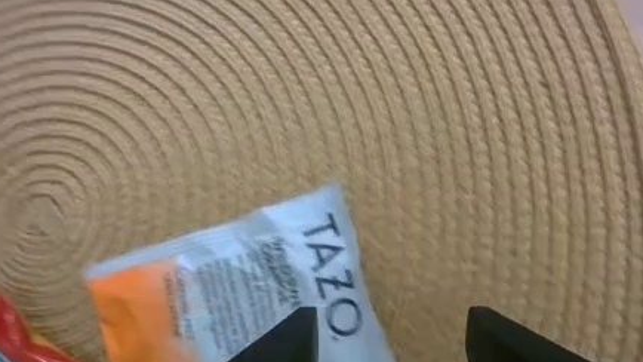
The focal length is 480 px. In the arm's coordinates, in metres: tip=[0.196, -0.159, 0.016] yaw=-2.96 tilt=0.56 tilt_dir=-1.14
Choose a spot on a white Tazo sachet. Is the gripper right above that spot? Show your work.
White Tazo sachet: at (191, 295)
Spot straight below the gripper: (408, 332)
Error right in the image: about -0.062 m
Error up in the image: about 0.010 m
Image right, in the arm's axes = (cos(yaw), sin(yaw)) = (cos(-2.96), sin(-2.96)) = (-0.984, -0.181)
Image up, in the arm's axes = (-sin(yaw), cos(yaw)) = (0.181, -0.984)
Move = error right * image right + error up * image up = -0.062 * (-0.984, -0.181) + 0.010 * (0.181, -0.984) = (0.063, 0.001) m
Goal = tip + move = (0.196, -0.159) + (0.063, 0.001) = (0.259, -0.158) m
Length of the move = sqrt(0.063^2 + 0.001^2) = 0.063 m
Lined up (within 0.02 m)? 0.063 >= 0.02, so no
